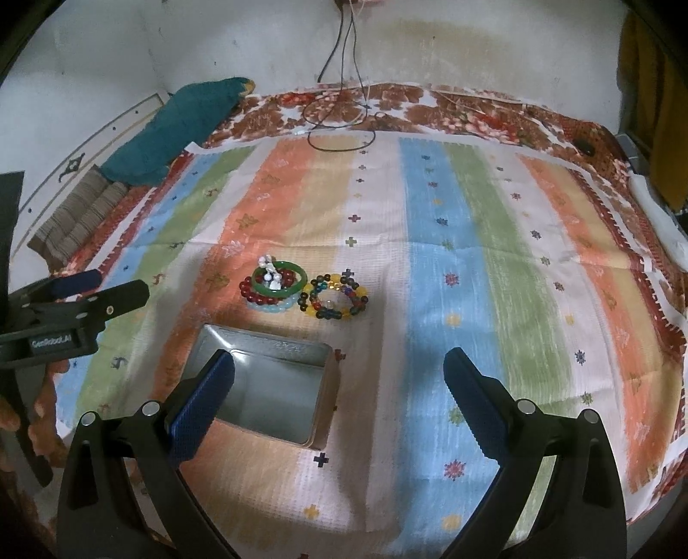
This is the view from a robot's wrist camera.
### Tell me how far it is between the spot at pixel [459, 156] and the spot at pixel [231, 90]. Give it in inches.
About 35.0 inches apart.

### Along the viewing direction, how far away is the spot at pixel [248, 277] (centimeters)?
About 35.5 centimeters from the camera.

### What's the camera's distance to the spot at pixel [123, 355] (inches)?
Estimated at 11.3 inches.

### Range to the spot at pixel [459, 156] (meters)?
0.536 meters from the camera.

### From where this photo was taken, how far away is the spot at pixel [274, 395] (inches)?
The spot at pixel [274, 395] sits about 10.1 inches away.

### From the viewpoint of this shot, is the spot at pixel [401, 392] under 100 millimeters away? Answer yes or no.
No

